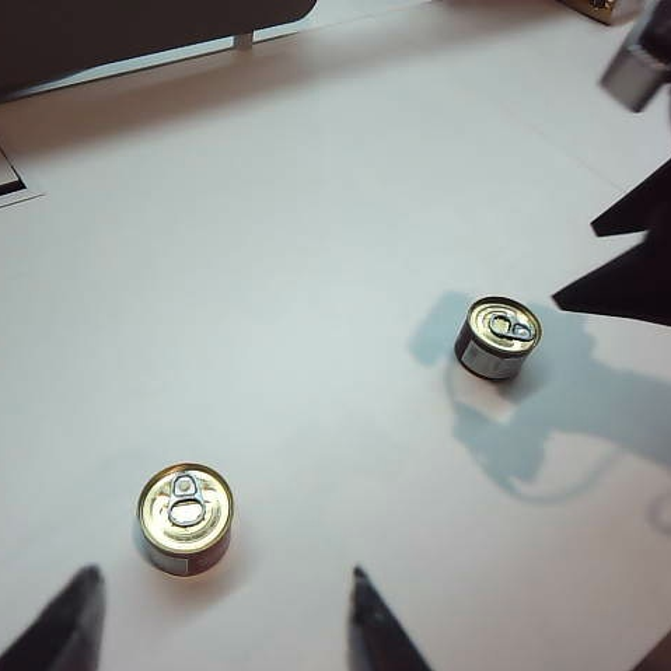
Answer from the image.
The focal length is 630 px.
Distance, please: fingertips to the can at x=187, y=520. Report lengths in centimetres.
27.1cm

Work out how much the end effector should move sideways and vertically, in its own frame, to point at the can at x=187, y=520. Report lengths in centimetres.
left 4.8cm; down 18.2cm

